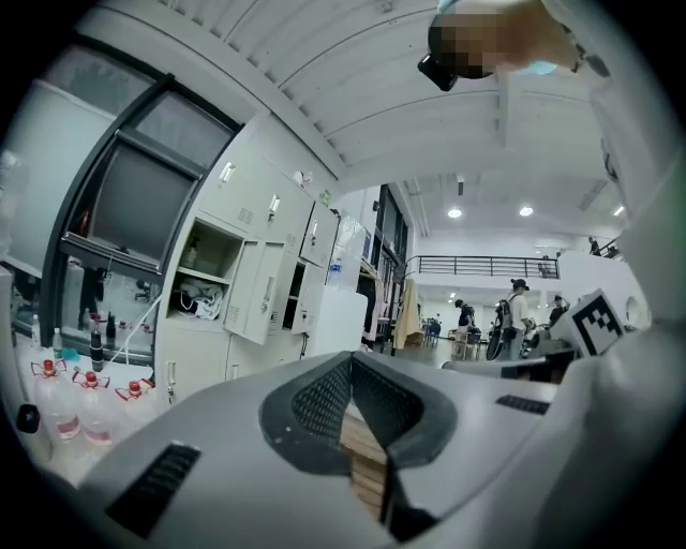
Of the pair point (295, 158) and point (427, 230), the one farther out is point (427, 230).
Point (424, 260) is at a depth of 6.1 metres.
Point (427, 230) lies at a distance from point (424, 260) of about 1.2 metres.
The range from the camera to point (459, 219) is 5.1 metres.
